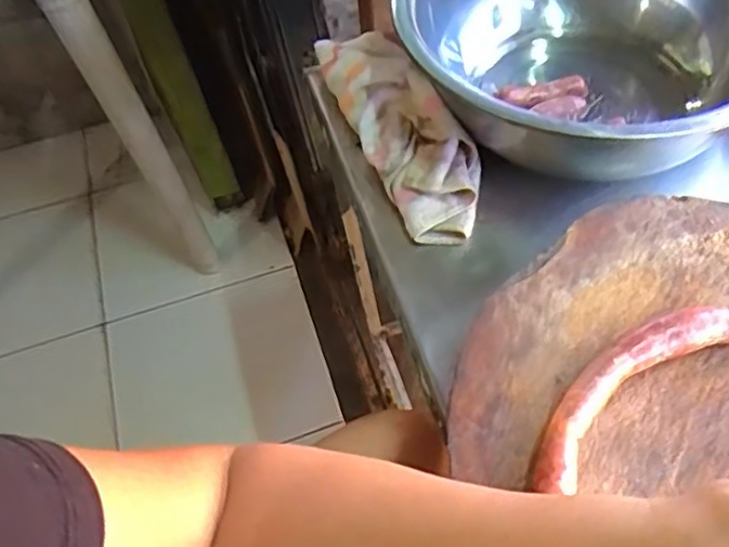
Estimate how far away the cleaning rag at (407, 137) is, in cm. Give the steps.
Opposite edges: (355, 37), (468, 237)
Actual size ≈ 22.7 cm
Size in the image = sqrt((468 - 355)^2 + (237 - 37)^2) = 230 px
Focal length ≈ 680 px
Depth = focal length * actual size / size in the image = 680 * 22.7 / 230 = 67.1 cm
